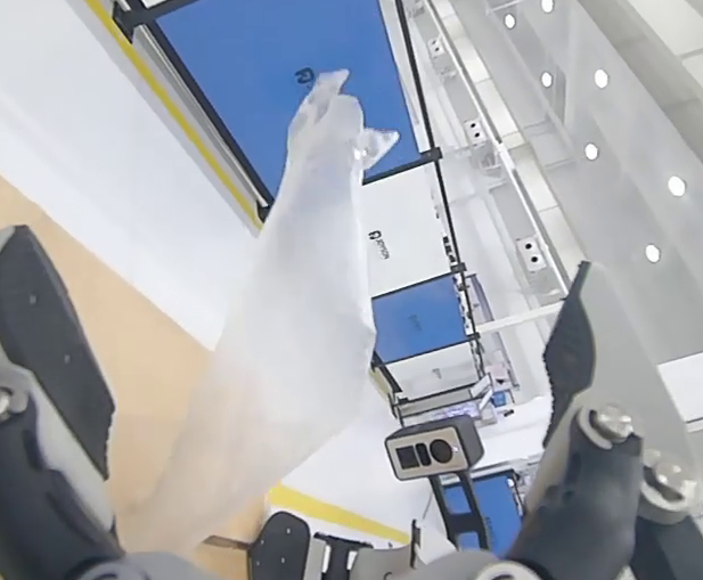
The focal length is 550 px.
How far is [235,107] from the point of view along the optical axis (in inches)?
100.20

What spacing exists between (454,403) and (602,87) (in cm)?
394.9

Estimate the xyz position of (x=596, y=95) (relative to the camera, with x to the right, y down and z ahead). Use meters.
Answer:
(2.822, -2.245, 6.275)

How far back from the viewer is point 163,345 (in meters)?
0.324

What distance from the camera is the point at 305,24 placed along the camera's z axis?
2268 mm

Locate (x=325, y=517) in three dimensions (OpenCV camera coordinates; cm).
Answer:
(-14.0, 120.3, 296.5)

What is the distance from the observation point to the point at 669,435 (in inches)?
3.38

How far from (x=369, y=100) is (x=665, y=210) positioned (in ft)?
14.838

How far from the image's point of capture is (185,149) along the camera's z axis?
2380 millimetres

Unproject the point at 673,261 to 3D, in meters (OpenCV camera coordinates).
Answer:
(3.603, -0.323, 6.295)

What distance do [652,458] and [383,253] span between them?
368.4cm

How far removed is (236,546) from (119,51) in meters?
2.163

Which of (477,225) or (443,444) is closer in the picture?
(443,444)

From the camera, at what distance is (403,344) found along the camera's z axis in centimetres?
485.2

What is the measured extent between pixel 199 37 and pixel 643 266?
5876mm

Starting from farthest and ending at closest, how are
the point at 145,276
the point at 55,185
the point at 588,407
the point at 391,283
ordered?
the point at 391,283
the point at 145,276
the point at 55,185
the point at 588,407

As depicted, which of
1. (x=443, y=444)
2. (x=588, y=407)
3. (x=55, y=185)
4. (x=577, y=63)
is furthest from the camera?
(x=577, y=63)

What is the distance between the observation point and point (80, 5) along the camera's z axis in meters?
1.806

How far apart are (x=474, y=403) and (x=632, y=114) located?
3581mm

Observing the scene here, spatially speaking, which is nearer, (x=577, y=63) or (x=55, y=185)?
(x=55, y=185)

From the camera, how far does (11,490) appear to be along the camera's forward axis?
0.228ft

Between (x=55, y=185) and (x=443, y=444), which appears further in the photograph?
(x=55, y=185)

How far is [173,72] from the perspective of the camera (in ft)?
7.862
